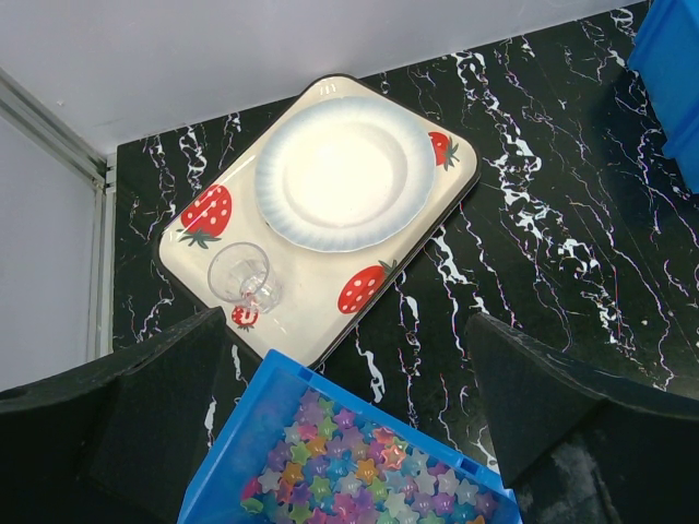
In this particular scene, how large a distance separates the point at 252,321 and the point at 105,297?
201mm

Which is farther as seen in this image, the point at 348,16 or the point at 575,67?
the point at 575,67

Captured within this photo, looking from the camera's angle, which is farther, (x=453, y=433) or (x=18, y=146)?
(x=18, y=146)

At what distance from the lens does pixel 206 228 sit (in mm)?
524

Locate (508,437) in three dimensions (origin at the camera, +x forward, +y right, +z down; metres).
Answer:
(0.114, 0.043, 0.046)

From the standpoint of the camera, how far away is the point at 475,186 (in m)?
0.499

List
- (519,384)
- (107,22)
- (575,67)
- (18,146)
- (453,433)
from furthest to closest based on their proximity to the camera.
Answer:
(575,67) > (18,146) > (107,22) > (453,433) > (519,384)

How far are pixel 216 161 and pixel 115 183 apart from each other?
162 millimetres

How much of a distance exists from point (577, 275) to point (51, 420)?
0.469m

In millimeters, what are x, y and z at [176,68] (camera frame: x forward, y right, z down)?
(523, -216, -245)

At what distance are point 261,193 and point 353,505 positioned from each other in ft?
1.104

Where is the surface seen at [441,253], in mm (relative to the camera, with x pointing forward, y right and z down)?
(473, 100, -13)

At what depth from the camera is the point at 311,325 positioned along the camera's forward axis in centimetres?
45.7

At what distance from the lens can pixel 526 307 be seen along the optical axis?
436 millimetres

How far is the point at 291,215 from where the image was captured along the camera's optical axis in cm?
47.8

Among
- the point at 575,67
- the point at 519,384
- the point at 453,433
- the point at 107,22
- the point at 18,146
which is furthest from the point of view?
the point at 575,67

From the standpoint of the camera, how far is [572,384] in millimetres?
84

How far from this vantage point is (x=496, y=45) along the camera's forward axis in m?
0.579

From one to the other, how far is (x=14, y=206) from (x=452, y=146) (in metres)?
0.507

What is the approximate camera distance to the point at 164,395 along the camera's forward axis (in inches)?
4.36

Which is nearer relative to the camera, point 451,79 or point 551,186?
point 551,186

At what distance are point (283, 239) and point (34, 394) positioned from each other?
425mm

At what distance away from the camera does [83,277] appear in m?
0.552
